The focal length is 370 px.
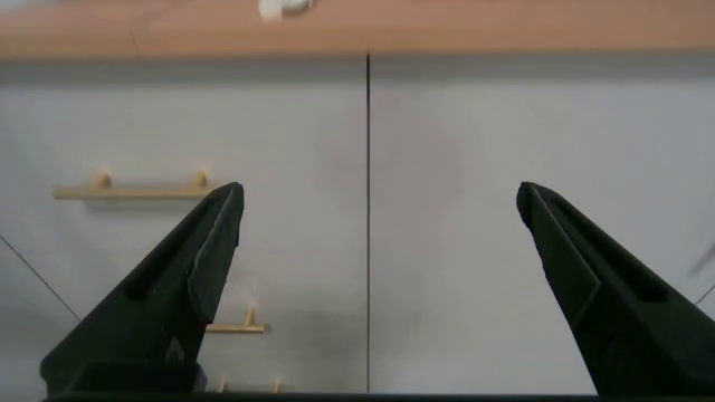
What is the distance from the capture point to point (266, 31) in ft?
0.73

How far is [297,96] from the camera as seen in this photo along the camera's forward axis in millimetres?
265

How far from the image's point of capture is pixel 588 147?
0.30 meters

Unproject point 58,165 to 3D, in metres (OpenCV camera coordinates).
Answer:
(-0.254, -0.030, 0.309)

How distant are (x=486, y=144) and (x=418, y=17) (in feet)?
0.40

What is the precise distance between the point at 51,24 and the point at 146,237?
21.6 centimetres

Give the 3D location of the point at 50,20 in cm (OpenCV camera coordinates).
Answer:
(-18.2, -10.8, 21.7)

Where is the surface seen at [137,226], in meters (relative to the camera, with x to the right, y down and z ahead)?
(-0.217, 0.026, 0.362)

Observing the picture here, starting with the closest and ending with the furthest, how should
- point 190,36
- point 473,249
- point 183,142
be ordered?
point 190,36, point 183,142, point 473,249

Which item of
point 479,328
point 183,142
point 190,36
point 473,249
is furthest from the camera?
point 479,328

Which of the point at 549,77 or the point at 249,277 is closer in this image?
the point at 549,77

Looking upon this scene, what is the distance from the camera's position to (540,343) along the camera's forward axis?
568mm

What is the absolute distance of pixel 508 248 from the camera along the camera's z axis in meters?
0.39

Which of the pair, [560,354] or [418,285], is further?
[560,354]

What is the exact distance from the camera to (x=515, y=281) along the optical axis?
441 millimetres

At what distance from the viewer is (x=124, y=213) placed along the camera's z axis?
0.35 metres

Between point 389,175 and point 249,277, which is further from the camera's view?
point 249,277

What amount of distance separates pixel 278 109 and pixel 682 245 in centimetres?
45.5

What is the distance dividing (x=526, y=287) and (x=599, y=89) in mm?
271

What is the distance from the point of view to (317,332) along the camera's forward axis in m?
0.52

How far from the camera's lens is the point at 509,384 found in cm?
69.2

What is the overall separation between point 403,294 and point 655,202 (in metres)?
0.28

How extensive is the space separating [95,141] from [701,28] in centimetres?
43.7
